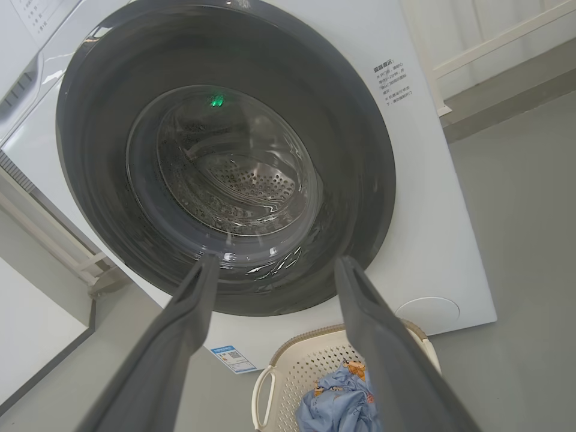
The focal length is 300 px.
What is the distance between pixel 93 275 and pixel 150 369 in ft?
7.738

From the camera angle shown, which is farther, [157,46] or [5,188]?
[5,188]

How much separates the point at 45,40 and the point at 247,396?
2.543 feet

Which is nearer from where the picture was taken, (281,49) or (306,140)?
(281,49)

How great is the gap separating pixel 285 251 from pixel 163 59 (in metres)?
0.319

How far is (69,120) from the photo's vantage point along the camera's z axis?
1.262 ft

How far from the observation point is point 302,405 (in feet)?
1.695

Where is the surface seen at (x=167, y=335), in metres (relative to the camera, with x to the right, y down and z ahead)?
(-0.031, 0.030, 0.071)

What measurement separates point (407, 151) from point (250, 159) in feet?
0.729

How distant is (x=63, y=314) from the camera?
1449mm

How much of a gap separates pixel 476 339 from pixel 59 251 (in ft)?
7.382

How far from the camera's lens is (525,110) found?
3.485 ft

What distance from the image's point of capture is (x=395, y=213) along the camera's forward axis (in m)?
0.437

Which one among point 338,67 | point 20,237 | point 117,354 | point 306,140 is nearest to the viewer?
point 338,67

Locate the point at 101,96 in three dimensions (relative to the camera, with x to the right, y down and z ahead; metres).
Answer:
(-0.238, -0.153, 0.368)

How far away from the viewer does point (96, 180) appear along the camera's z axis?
441 mm

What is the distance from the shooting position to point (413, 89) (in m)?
0.355

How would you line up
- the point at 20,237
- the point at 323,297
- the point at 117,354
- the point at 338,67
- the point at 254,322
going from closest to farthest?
the point at 338,67 < the point at 323,297 < the point at 254,322 < the point at 117,354 < the point at 20,237

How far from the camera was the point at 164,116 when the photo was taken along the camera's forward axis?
0.413 metres

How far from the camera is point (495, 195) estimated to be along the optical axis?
2.697 feet

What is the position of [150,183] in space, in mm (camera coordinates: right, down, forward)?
(-231, -54, 486)

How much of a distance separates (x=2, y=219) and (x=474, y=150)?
7.652 feet

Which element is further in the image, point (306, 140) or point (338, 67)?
point (306, 140)
